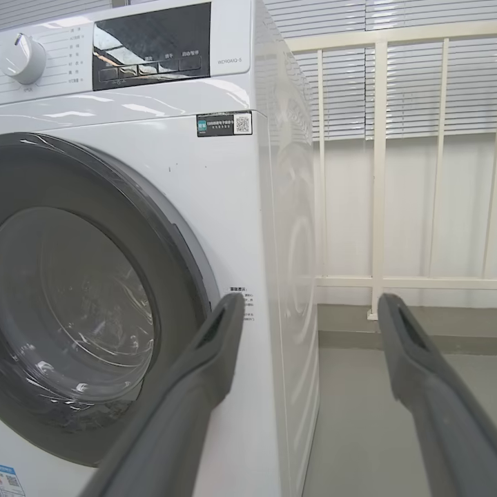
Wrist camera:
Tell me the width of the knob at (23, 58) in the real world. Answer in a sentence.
The real width of the knob at (23, 58) is roughly 5.1 cm.
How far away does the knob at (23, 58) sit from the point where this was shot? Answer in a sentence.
The camera sees the knob at (23, 58) at a depth of 39.3 cm.
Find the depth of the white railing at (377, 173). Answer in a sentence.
From the viewpoint of this photo, the white railing at (377, 173) is 124.4 cm away.
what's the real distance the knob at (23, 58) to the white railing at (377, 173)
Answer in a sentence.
Measured in 3D, the distance from the knob at (23, 58) to the white railing at (377, 173) is 106.1 cm.
